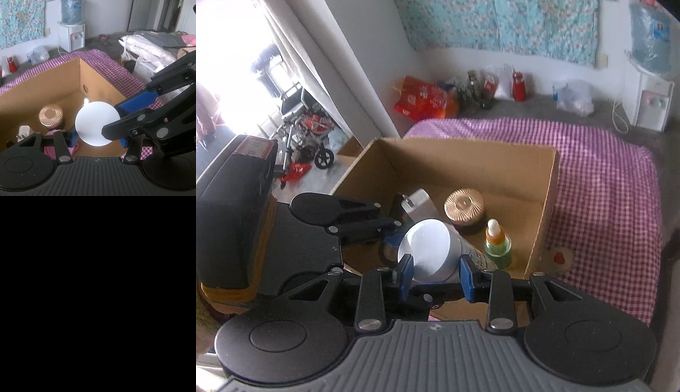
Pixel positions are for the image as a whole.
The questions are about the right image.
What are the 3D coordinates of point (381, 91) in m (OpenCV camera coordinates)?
(-0.308, -0.639, 1.129)

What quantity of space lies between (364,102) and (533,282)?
1.347 metres

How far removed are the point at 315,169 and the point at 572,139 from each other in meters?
1.777

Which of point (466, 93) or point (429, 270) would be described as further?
point (466, 93)

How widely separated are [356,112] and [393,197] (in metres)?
1.004

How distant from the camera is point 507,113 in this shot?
47.38 inches

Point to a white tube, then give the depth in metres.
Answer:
(438,250), 0.132 metres

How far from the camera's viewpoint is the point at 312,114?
1.340m

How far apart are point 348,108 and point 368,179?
99.1 centimetres

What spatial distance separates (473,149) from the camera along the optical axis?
28.8cm

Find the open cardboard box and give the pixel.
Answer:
(543, 211)

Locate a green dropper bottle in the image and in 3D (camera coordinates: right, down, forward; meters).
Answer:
[496,241], at (0.063, 0.040, 0.226)

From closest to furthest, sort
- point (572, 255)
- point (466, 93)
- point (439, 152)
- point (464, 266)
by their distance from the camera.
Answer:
1. point (464, 266)
2. point (572, 255)
3. point (439, 152)
4. point (466, 93)

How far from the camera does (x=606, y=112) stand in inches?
36.79

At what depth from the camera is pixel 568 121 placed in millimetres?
998

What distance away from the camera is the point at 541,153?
23.6cm

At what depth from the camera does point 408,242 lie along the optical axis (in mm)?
146

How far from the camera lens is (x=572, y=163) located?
1.065ft

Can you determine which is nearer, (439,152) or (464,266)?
(464,266)

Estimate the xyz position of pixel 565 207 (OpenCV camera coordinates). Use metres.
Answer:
(0.189, 0.005, 0.288)
